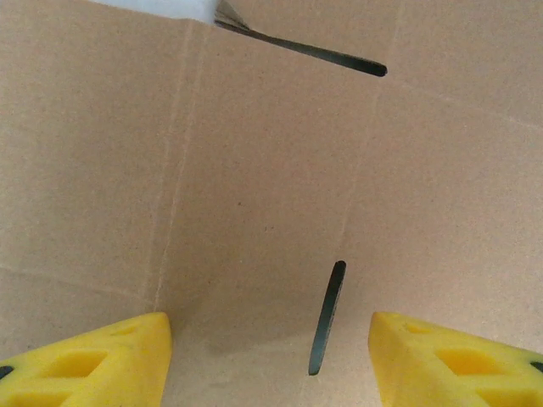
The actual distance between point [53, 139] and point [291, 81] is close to 7 cm.
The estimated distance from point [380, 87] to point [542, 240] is 7 cm.
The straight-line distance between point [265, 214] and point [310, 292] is 3 cm.
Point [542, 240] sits 11 cm from the camera.
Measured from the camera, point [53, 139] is 9 cm away.
